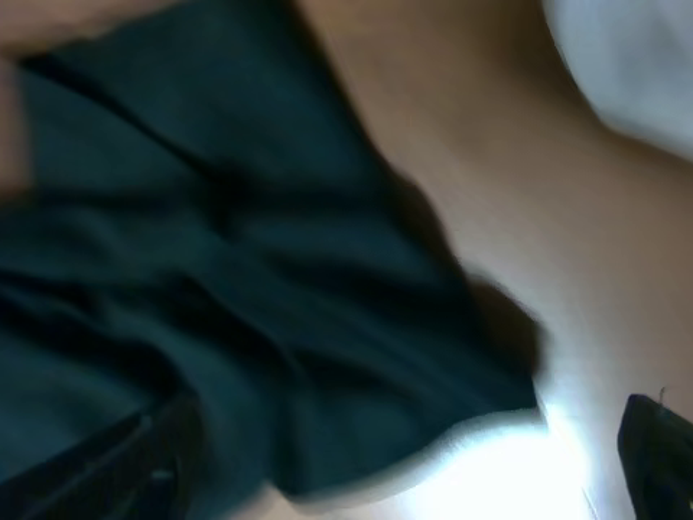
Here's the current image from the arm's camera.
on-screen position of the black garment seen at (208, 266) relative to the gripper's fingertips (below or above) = above
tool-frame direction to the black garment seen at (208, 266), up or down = down
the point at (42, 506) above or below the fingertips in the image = below
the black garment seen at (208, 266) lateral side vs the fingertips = left
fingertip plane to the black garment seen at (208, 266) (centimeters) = 12.5
